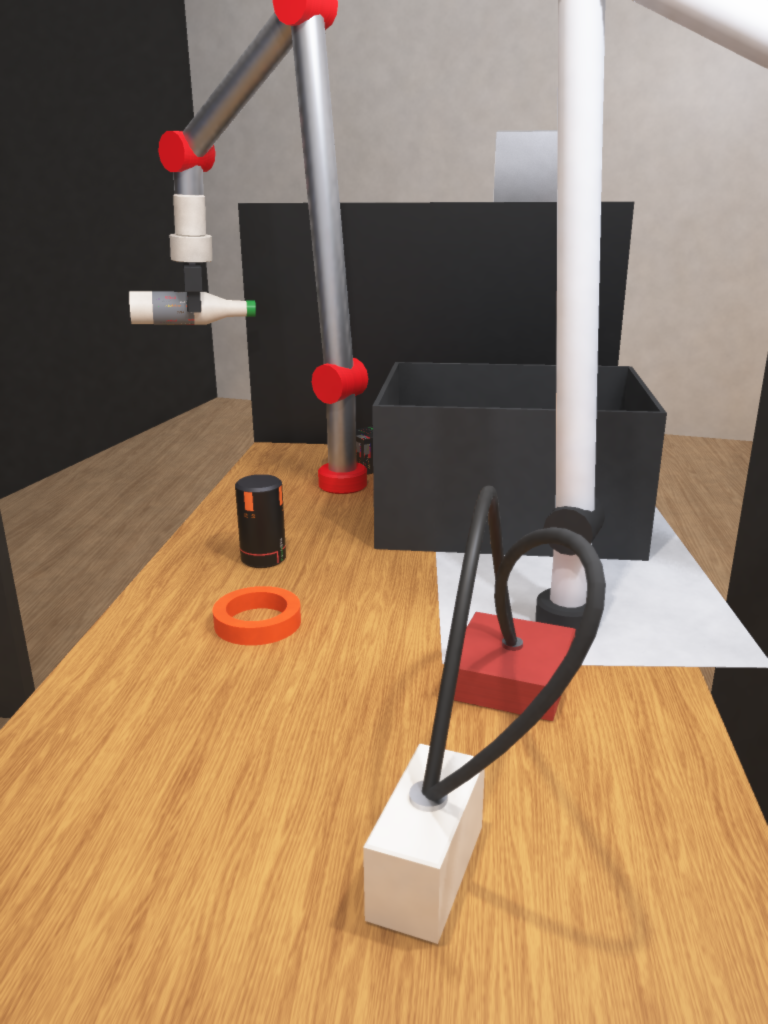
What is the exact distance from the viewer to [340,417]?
1.43m

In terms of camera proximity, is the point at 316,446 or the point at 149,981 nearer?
the point at 149,981

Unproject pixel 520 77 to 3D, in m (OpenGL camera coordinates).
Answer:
(0.649, 2.064, -3.937)

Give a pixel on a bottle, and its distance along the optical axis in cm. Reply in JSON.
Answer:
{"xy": [177, 308], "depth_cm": 154.5}

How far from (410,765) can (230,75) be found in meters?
1.16

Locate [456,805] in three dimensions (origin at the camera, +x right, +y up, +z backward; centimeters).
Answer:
(5.5, -22.2, -62.8)

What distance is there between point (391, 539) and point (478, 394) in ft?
1.15

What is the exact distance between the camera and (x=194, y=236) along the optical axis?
1506mm

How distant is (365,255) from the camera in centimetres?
162.1

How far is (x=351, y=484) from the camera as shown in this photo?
145.5 centimetres

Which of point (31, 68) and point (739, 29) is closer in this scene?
point (739, 29)

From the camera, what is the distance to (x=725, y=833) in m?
0.70

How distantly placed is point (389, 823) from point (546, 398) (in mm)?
956

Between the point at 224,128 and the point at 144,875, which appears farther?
the point at 224,128

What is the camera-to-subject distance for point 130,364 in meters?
4.24

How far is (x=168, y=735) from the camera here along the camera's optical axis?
83.1cm

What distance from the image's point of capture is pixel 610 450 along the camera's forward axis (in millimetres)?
1144

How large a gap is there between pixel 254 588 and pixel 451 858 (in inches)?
21.25
